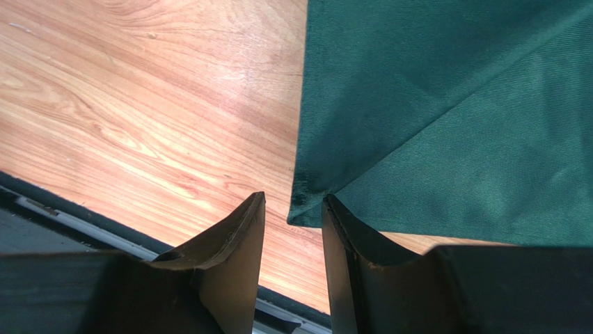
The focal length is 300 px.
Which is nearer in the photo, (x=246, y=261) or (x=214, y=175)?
(x=246, y=261)

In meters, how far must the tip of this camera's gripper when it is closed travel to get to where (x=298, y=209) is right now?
0.040

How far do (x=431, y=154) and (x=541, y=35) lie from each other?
0.067 metres

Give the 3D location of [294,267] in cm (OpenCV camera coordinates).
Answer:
(0.1, 7.4, 21.5)

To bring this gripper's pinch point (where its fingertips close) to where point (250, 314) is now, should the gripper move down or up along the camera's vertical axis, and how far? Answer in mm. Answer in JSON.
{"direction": "down", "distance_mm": 34}

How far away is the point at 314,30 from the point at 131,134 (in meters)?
0.132

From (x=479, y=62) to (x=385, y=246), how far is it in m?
0.106

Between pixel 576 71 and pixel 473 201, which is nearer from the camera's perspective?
pixel 576 71

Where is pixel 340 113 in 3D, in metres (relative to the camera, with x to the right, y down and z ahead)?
(0.025, -0.027, 0.158)

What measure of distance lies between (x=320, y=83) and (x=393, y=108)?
39 mm

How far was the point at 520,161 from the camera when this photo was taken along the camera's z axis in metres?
0.152

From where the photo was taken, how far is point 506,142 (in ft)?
0.489

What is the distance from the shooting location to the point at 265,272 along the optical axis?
0.223 m

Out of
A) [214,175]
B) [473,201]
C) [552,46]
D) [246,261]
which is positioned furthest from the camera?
[214,175]

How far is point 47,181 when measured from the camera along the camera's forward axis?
22.6 cm

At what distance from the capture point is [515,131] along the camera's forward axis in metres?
0.146

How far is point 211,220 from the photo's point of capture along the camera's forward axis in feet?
0.690

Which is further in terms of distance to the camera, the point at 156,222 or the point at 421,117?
the point at 156,222

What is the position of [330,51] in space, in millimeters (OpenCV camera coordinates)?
(18, -55, 146)

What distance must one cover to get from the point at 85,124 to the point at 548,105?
0.261 m

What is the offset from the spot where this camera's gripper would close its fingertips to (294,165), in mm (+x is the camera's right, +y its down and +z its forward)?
(1, -17, 29)

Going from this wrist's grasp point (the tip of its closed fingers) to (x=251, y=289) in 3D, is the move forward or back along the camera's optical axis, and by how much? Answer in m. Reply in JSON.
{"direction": "back", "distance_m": 0.044}

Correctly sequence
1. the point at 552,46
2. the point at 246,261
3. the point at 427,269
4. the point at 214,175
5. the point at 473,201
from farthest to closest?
the point at 214,175 → the point at 473,201 → the point at 552,46 → the point at 246,261 → the point at 427,269

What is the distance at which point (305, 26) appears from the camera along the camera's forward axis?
0.472ft

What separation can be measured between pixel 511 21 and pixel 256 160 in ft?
0.461

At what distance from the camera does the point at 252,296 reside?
4.25 inches

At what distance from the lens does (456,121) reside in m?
0.150
